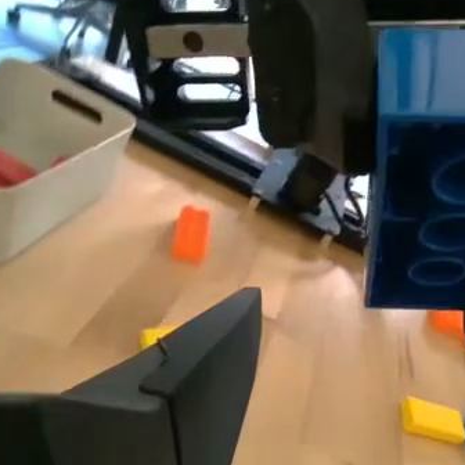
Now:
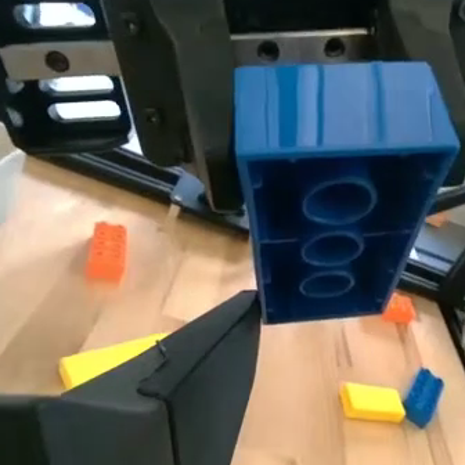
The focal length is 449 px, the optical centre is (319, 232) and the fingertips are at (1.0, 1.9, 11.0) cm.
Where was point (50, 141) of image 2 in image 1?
[175, 118]
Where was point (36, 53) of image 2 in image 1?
[176, 33]
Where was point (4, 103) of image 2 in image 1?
[143, 79]
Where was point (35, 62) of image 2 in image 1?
[174, 42]
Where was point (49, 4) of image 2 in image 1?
out of view
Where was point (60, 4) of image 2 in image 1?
out of view
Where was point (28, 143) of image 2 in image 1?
[157, 117]
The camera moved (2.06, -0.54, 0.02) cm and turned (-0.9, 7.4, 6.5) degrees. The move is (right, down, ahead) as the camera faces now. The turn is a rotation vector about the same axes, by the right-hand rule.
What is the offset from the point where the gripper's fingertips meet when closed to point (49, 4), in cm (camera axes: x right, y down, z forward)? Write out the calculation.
In image 1: out of view, so can't triangulate
Depth by eye ≈ 13.3 cm
Right of the camera = (x − centre x) × depth / focal length = (49 − 319) × 13.3 / 449 = -8.0 cm
Down from the camera = (y − centre y) × depth / focal length = (4 − 232) × 13.3 / 449 = -6.8 cm
Offset = (right, down, depth) − fingertips = (-8.0, -6.8, 13.3) − (1.0, 1.9, 11.0) = (-9.0, -8.7, 2.3) cm
Between the fingers? no
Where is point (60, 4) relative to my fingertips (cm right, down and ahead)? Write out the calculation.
In image 1: out of view, so can't triangulate
Depth by eye ≈ 13.4 cm
Right of the camera ≈ -7.9 cm
Down from the camera ≈ -6.9 cm
Offset = (right, down, depth) − fingertips = (-7.9, -6.9, 13.4) − (1.0, 1.9, 11.0) = (-8.9, -8.8, 2.4) cm
Between the fingers? no
